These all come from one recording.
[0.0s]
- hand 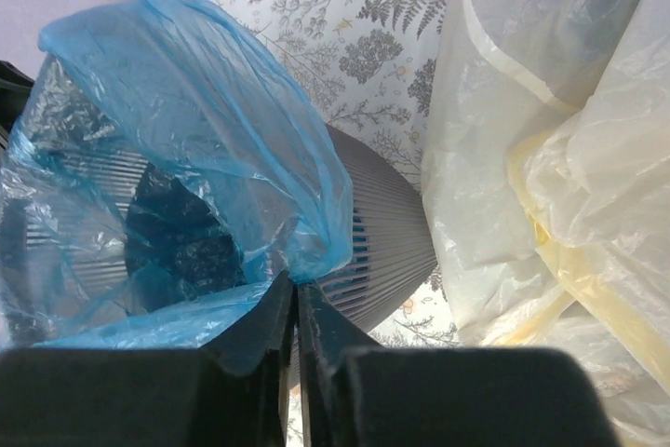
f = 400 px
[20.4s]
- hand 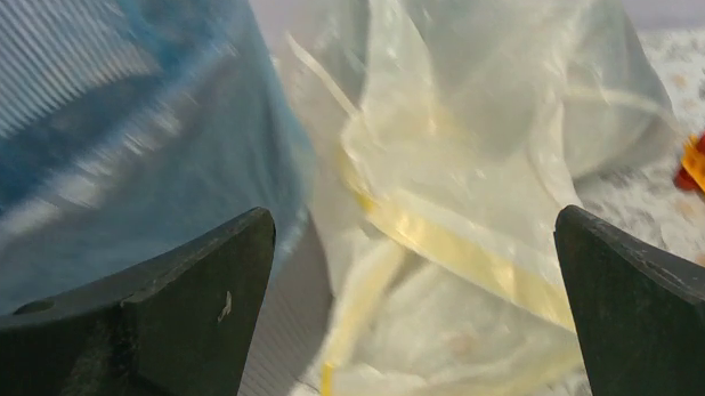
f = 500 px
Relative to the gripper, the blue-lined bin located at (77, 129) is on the left.
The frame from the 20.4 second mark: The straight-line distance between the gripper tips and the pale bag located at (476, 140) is 313 mm.
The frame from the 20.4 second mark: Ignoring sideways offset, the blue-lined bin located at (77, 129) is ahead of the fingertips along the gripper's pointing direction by 191 mm.
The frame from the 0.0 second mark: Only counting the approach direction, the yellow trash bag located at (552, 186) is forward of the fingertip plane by 112 mm.
